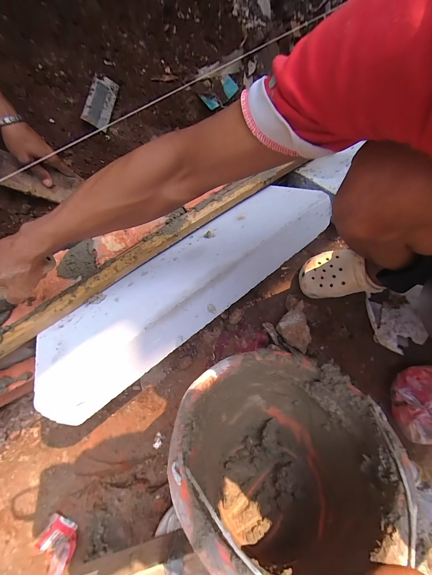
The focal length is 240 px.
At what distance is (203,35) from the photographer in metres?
0.547

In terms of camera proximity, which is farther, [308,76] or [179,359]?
[179,359]

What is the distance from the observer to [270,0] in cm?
64.0

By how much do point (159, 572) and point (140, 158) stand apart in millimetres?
525

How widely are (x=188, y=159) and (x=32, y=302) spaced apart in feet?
1.421

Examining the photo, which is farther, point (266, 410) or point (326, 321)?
point (326, 321)

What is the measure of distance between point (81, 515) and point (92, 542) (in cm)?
4.8

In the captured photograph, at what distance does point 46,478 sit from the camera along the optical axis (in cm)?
47.2

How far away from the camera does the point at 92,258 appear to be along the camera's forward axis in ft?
1.654

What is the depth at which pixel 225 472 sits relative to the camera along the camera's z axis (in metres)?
0.382

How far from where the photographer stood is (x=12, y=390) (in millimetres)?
524

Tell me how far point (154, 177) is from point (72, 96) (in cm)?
50.8

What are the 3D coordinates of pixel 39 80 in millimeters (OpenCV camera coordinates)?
(-394, -463, 545)

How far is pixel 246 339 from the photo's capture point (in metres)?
0.504

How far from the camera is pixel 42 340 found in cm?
43.8

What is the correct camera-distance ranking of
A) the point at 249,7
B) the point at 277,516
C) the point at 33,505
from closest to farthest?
1. the point at 277,516
2. the point at 33,505
3. the point at 249,7

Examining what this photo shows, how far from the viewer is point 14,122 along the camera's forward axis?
45.2 centimetres

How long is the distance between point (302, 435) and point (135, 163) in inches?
18.30

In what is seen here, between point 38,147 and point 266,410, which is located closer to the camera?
point 266,410

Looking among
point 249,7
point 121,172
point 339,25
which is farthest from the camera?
point 249,7

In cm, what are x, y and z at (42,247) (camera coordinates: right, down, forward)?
(-22.9, -5.3, 32.1)

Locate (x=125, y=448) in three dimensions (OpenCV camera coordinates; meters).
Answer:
(-0.182, 0.324, 0.489)

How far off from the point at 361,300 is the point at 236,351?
1.033 feet
